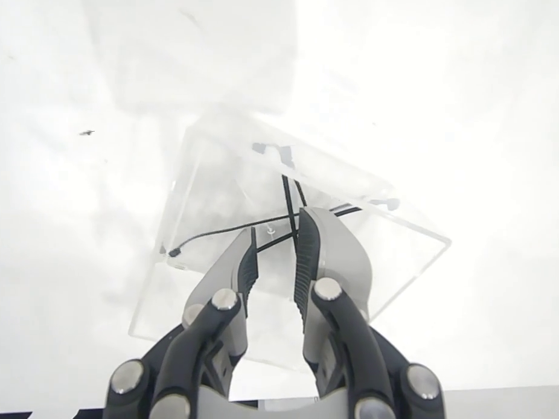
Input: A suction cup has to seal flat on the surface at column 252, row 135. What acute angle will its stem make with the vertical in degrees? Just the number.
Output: 0
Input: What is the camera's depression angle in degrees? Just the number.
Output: 60
